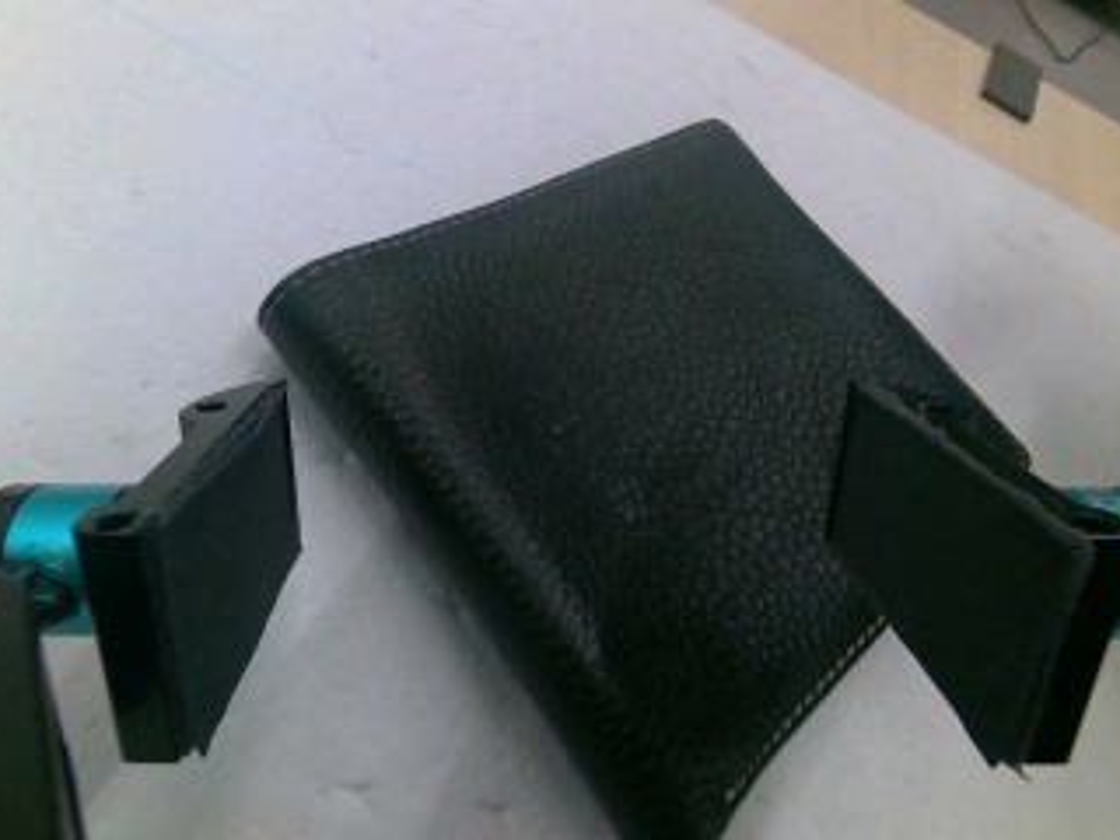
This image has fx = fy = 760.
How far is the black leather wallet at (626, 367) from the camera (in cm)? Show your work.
Real size: about 9.3 cm
Edges: (508, 199), (842, 671)
Apparent size = sqrt((842 - 508)^2 + (671 - 199)^2) = 578 px
Depth = focal length * real size / apparent size = 760 * 9.3 / 578 = 12.2 cm
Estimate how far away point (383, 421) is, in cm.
10.8
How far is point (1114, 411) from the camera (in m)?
0.18
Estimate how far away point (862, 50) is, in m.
0.25
